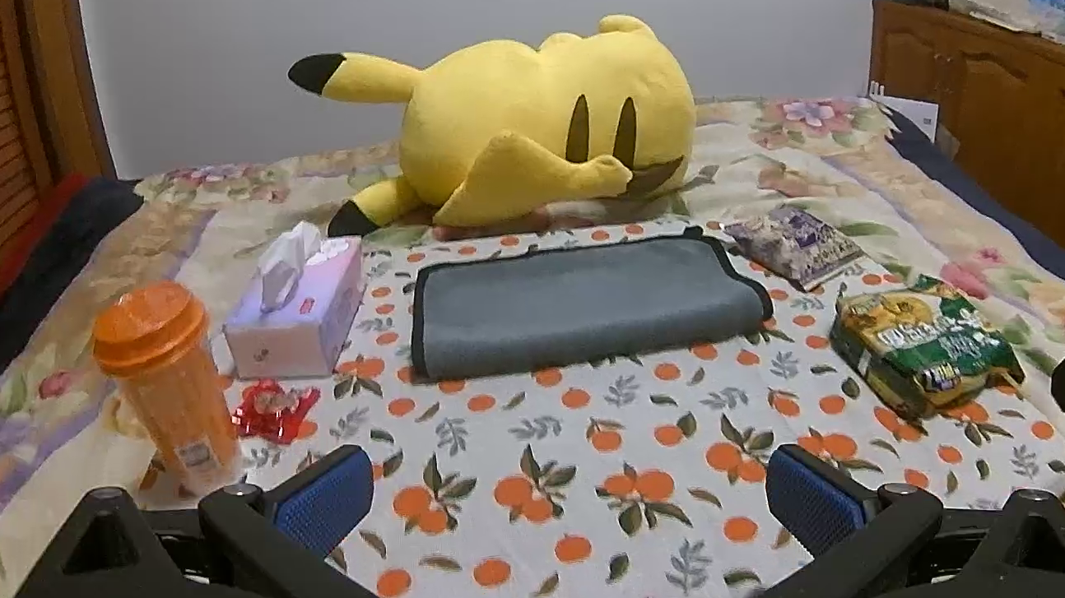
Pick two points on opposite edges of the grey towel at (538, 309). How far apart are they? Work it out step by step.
True size ≈ 30.8 cm
Opposite edges: (412, 328), (753, 279)
Size in pixels = √((753 - 412)² + (328 - 279)²) = 345 px
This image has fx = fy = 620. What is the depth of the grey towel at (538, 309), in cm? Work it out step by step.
Depth = focal length × true size / size in pixels = 620 × 30.8 / 345 = 55.4 cm
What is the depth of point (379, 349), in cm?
51.6
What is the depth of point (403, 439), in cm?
41.8
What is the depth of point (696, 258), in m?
0.607
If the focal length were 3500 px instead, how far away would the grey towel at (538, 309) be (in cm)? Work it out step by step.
Depth = focal length × true size / size in pixels = 3500 × 30.8 / 345 = 312.5 cm
